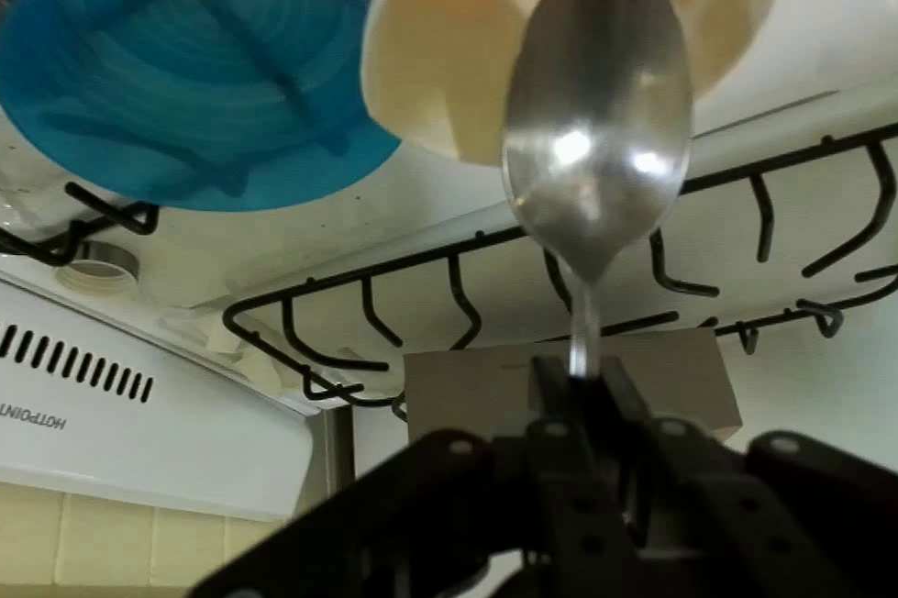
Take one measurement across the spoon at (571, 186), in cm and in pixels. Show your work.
Actual span ≈ 4.1 cm
Edge pixels: (505, 185), (678, 190)
Span in pixels = √((678 − 505)² + (190 − 185)²) = 173 px
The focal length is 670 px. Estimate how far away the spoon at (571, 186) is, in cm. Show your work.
Distance = focal length × actual span ÷ span in pixels = 670 × 4.1 ÷ 173 = 15.9 cm
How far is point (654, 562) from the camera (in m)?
0.095
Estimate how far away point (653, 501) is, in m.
0.120
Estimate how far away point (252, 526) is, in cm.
64.3
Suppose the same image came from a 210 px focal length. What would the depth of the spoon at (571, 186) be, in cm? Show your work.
Distance = focal length × actual span ÷ span in pixels = 210 × 4.1 ÷ 173 = 5.0 cm
